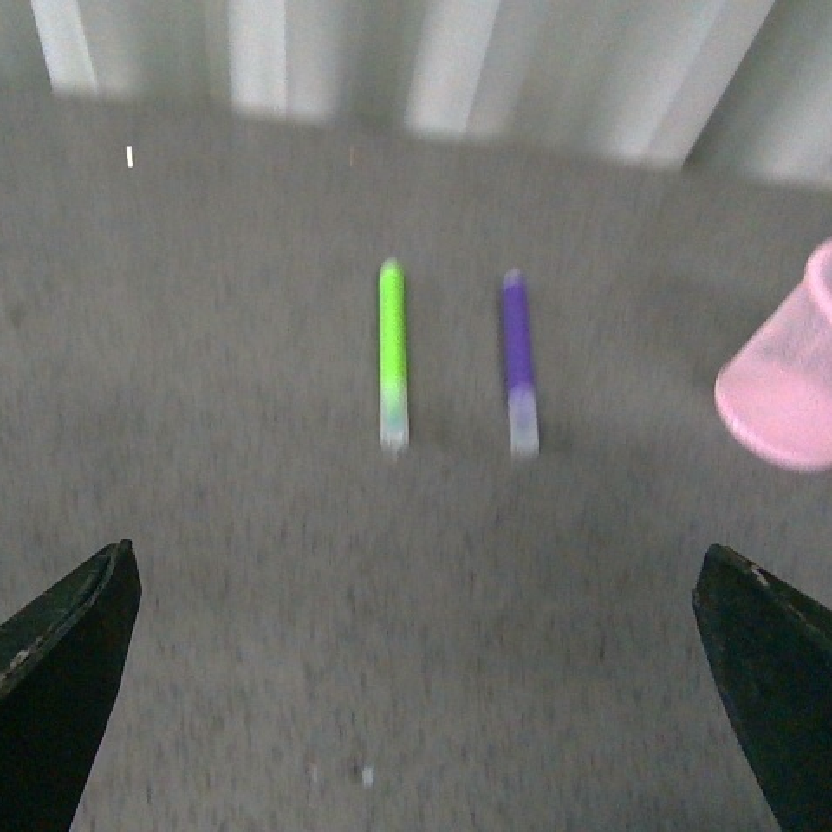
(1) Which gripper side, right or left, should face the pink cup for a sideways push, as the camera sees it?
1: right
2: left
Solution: 1
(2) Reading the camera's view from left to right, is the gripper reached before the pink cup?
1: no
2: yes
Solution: 2
